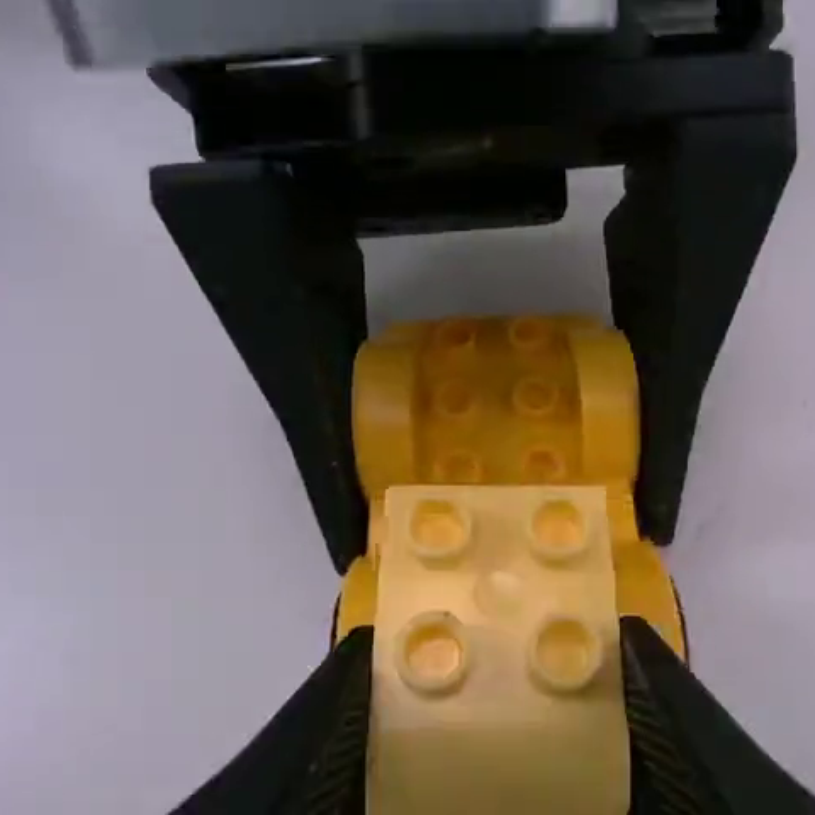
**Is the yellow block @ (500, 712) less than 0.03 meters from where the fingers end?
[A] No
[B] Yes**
B

